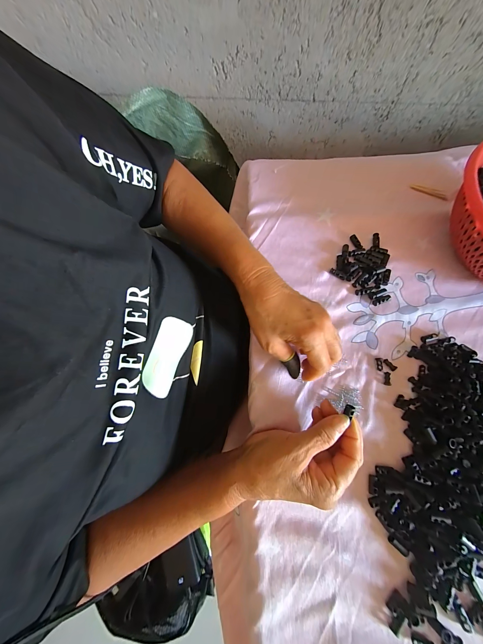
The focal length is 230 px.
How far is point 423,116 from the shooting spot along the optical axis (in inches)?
22.08

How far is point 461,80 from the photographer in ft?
1.632

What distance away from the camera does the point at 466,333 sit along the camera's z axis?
0.314 m

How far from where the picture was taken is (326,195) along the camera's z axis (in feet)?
1.248

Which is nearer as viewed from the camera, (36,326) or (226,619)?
(36,326)

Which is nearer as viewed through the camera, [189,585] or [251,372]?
[251,372]

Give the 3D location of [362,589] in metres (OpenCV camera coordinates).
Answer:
(0.121, 0.268, 0.231)

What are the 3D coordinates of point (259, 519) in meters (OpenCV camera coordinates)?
(0.019, 0.214, 0.250)

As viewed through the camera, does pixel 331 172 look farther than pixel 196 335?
Yes

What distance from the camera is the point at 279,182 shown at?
397 mm

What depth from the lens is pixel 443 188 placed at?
384mm

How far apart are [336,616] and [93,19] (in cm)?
95.0

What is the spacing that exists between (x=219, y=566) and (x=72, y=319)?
1.203ft

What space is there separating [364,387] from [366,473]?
96 mm

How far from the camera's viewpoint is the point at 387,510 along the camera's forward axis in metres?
0.243

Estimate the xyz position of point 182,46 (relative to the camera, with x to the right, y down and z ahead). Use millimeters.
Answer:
(-117, -549, 460)

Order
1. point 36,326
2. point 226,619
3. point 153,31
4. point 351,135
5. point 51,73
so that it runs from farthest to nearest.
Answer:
point 351,135 > point 153,31 > point 226,619 > point 51,73 > point 36,326

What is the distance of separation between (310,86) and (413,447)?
71.5cm

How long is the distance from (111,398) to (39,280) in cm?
10.0

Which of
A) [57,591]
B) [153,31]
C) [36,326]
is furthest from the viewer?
[153,31]

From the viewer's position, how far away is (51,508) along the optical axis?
16.2 centimetres

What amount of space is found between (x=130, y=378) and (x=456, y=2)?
785 mm

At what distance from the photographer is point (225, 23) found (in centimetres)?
43.2
